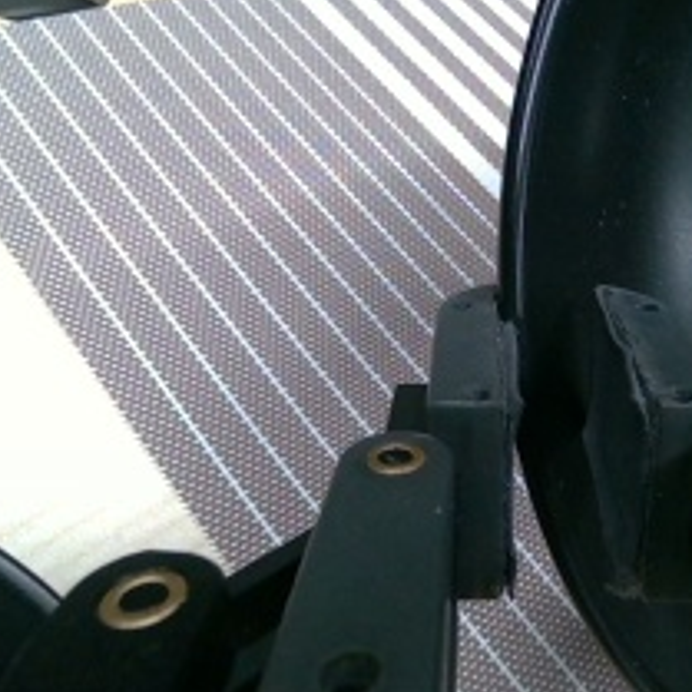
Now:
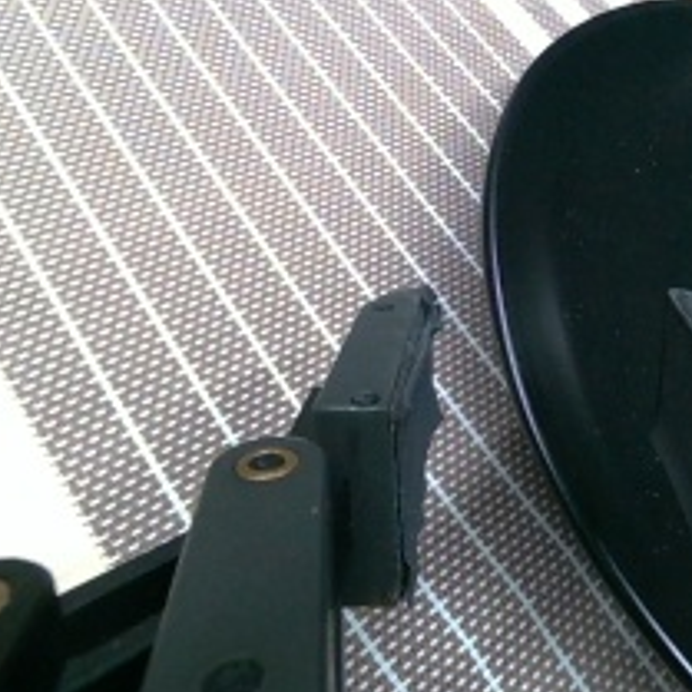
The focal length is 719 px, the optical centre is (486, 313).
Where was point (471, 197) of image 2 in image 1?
[415, 269]
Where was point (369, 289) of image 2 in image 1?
[346, 339]
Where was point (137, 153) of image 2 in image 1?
[183, 257]
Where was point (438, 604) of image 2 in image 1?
hidden
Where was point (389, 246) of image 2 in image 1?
[358, 309]
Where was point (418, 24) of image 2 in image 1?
[371, 142]
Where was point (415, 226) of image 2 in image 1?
[376, 293]
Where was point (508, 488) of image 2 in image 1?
hidden
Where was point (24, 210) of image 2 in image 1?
[115, 302]
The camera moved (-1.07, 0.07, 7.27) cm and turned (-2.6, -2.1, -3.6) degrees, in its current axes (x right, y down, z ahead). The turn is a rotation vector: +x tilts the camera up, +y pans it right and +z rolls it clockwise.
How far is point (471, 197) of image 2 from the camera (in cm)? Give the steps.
Same point in image 1: (415, 269)
Lens distortion: small
Without the rotation = (415, 269) rotated by (2.6, 2.1, 3.6) degrees = (445, 233)
Disparity in y = 233 - 197 = 36 px
Pixels from centre = 233 - 313 = -80 px
Depth = (focal length * move down - pixels from centre * move ahead) / disparity = (719 * 0.07 - (-80) * 7.27) / 36 = (50.33 - (-581.6)) / 36 = 631.93 / 36 = 17.6 cm
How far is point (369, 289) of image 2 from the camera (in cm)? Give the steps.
Same point in image 1: (346, 339)
Lens distortion: small
Without the rotation = (346, 339) rotated by (2.6, 2.1, 3.6) degrees = (373, 298)
Disparity in y = 298 - 289 = 9 px, too small to triangulate
Estimated depth: about 15.0 cm
